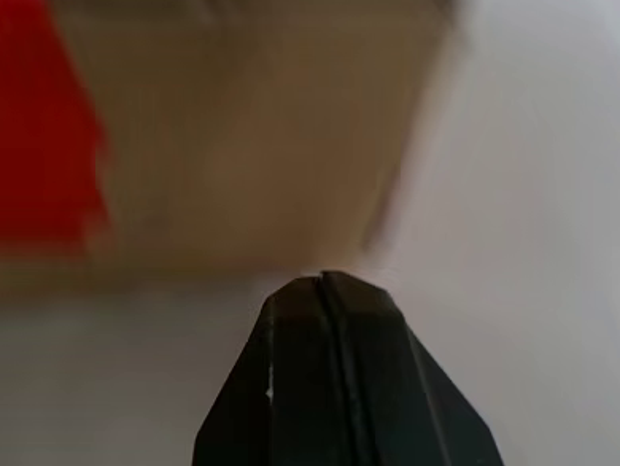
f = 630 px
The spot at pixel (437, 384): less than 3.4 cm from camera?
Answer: Nope
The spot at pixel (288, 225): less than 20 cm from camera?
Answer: Yep
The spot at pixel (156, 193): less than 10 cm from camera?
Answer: Yep
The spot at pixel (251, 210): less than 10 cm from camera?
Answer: Yep
